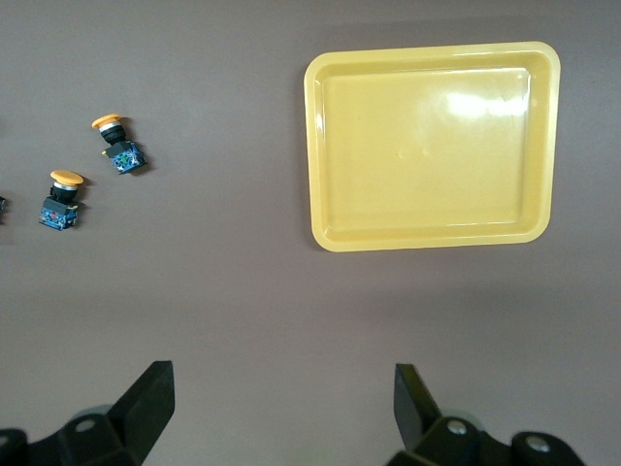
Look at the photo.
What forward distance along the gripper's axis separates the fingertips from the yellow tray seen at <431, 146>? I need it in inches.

15.1

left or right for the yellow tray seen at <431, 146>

right

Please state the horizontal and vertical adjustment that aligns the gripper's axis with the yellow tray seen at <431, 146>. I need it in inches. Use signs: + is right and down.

[7.2, -5.6]

